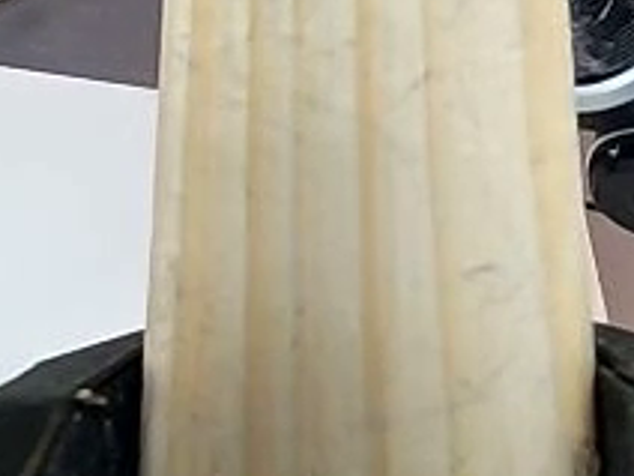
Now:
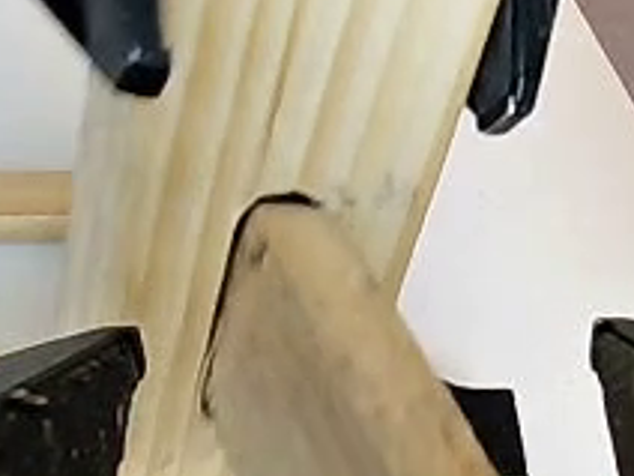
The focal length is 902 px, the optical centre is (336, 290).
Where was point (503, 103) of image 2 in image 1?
moved
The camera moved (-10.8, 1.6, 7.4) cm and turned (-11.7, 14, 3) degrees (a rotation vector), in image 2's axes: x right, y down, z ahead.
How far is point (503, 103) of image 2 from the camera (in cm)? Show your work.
Same point in image 1: it moved, so can't triangulate
Depth by eye ≈ 12.2 cm
